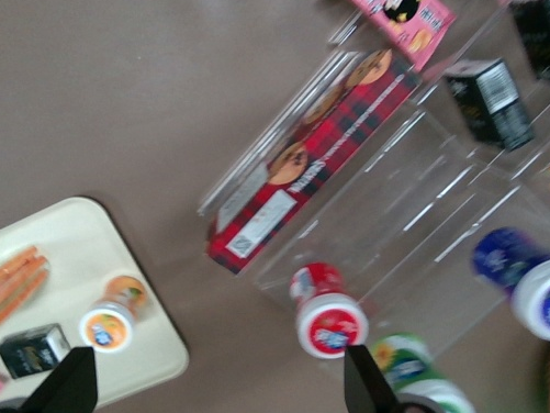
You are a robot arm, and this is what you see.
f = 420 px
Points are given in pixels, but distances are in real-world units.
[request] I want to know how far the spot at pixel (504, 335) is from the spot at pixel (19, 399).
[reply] ~63.6 centimetres
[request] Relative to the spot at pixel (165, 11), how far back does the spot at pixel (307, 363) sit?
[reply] ~13.9 centimetres
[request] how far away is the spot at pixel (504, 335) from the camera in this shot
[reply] ~57.5 centimetres
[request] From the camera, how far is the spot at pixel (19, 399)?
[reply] ~51.8 centimetres
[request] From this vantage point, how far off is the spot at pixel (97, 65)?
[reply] ~43.7 centimetres
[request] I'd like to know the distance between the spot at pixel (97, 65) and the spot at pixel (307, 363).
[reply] ~44.6 centimetres
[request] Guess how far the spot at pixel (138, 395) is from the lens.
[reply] ~56.2 centimetres
